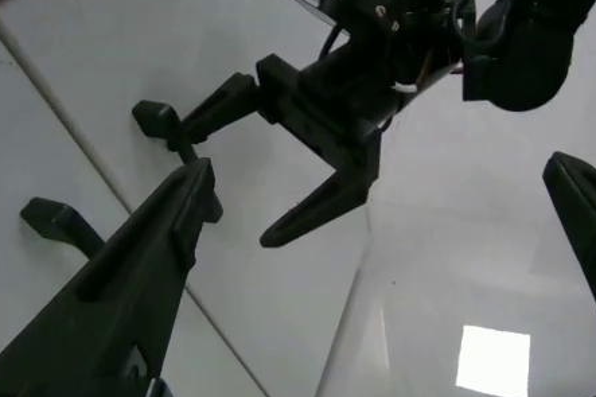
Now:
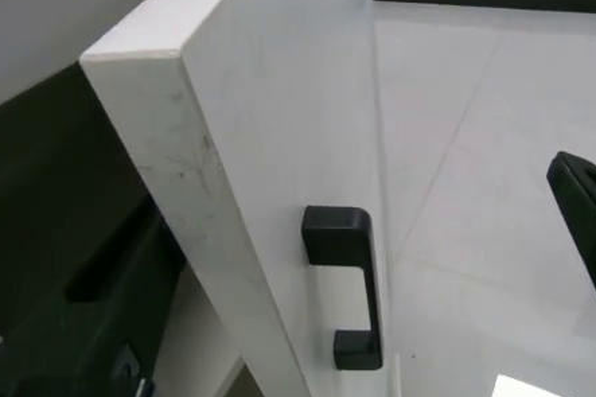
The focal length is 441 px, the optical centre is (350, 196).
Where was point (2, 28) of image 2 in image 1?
out of view
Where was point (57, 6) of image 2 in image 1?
out of view
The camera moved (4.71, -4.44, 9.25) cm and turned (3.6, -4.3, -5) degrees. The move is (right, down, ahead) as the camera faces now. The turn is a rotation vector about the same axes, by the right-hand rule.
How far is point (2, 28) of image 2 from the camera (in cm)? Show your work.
Match in image 1: out of view, so can't triangulate
Depth by eye ~ 18.4 cm
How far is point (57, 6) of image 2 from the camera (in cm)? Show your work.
Match in image 1: out of view, so can't triangulate
Depth by eye ~ 20.3 cm
